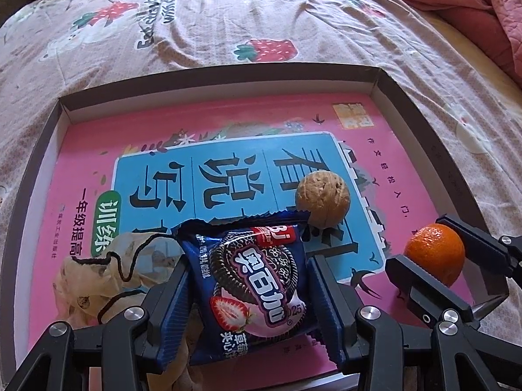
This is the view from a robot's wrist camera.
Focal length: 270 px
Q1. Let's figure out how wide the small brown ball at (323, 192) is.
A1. 3.1 centimeters.

